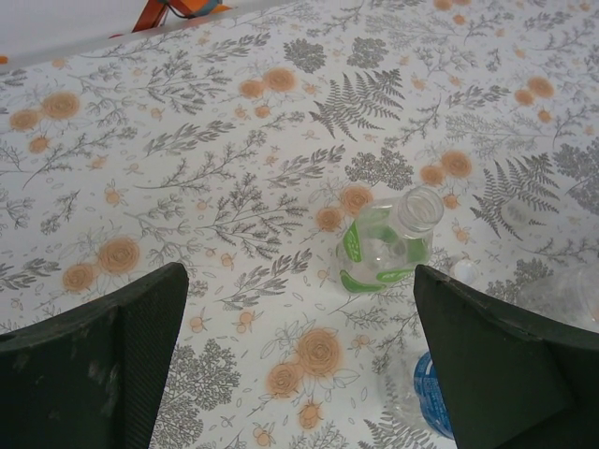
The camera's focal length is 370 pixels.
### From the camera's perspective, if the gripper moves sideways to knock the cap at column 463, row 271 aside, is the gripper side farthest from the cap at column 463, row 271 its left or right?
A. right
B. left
B. left

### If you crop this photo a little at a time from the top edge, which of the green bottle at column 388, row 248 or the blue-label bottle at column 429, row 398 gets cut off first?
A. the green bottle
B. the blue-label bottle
A. the green bottle

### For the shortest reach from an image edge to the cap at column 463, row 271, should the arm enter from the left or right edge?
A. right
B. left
A. right

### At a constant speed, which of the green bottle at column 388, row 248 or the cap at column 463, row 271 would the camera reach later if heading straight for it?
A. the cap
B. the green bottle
A. the cap

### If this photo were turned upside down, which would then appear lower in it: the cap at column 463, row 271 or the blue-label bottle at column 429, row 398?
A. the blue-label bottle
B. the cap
B. the cap

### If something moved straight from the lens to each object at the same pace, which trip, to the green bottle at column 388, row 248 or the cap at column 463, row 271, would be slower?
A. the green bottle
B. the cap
B. the cap

